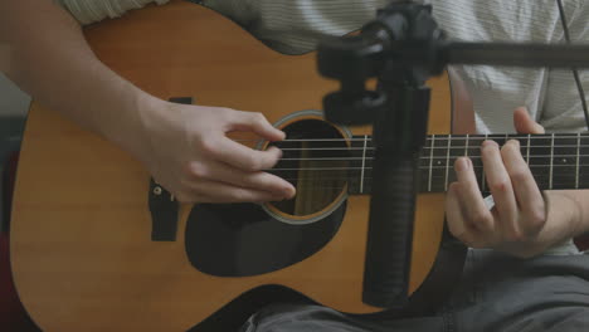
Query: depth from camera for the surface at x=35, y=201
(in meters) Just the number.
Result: 0.986
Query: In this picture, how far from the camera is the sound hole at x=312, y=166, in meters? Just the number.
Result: 0.948
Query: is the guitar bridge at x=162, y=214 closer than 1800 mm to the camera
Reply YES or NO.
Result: YES
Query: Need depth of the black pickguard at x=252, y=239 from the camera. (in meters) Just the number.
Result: 0.935
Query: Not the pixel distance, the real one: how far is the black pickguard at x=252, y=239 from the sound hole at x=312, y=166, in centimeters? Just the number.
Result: 9.8
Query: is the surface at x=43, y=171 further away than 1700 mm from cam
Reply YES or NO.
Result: NO
